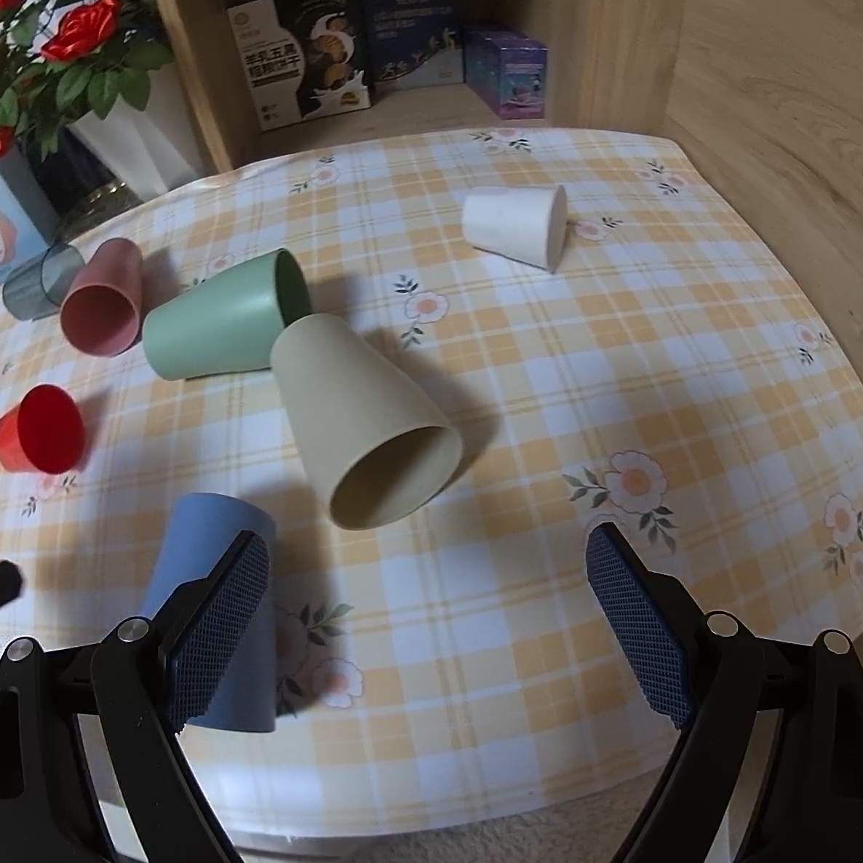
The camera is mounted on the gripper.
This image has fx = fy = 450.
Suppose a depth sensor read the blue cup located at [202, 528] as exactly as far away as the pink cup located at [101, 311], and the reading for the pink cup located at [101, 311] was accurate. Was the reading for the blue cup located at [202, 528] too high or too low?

Too high.

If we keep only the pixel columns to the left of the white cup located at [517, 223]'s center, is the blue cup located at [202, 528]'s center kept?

Yes.

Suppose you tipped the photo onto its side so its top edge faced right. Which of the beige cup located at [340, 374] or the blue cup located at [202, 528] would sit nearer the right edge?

The beige cup.

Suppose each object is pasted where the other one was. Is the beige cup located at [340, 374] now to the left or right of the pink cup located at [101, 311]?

Left.

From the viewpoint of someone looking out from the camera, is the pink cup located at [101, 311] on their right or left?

Left.

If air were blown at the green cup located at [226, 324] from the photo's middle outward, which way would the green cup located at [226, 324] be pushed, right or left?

Left.

